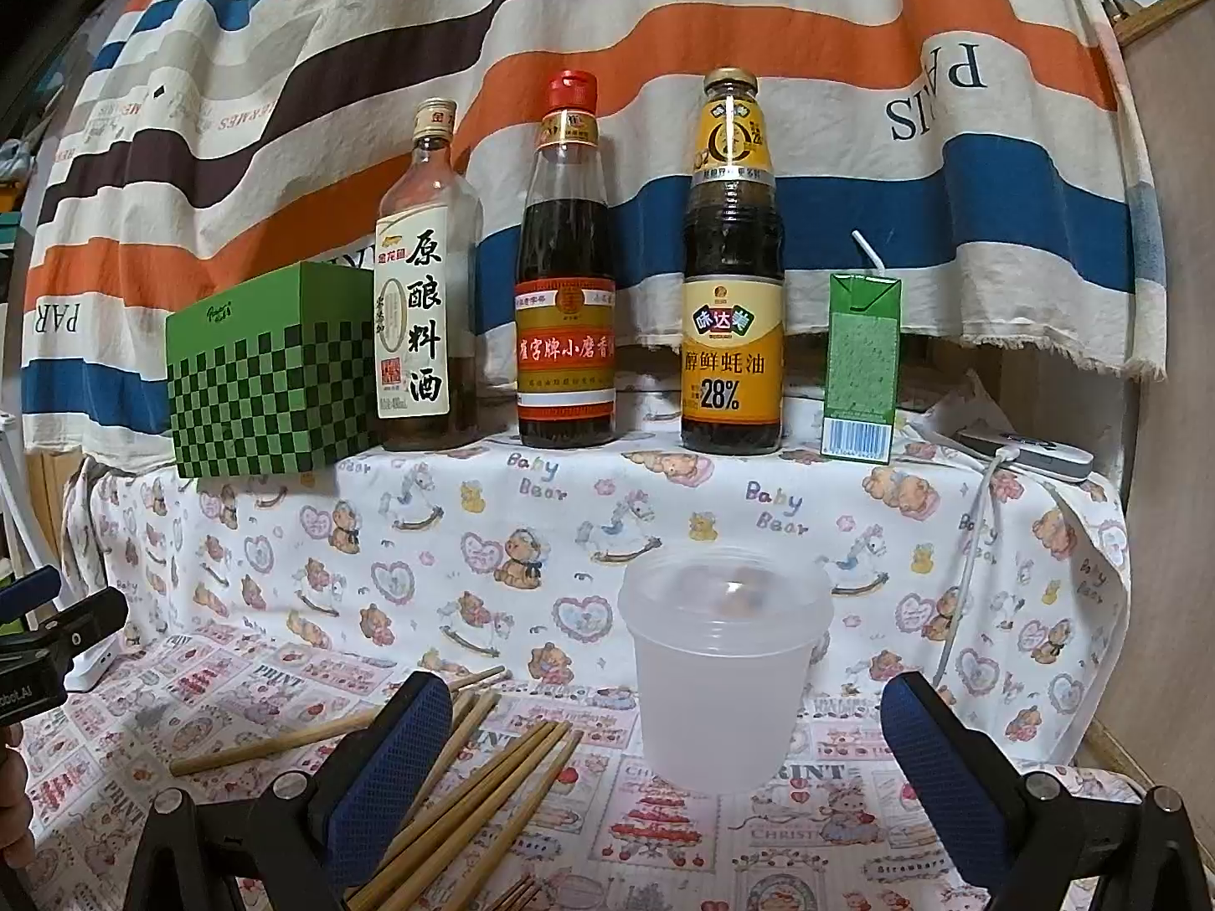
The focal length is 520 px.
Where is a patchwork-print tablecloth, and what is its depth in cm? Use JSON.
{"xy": [836, 900], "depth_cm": 16.0}
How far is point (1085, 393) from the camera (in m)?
0.28
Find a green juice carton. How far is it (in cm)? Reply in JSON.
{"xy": [862, 364], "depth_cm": 26.2}
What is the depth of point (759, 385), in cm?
27.3
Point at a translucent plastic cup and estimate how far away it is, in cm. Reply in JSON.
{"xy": [723, 674], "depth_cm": 19.7}
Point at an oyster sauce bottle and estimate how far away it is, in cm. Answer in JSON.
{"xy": [733, 297], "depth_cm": 25.6}
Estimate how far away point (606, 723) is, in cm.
28.4
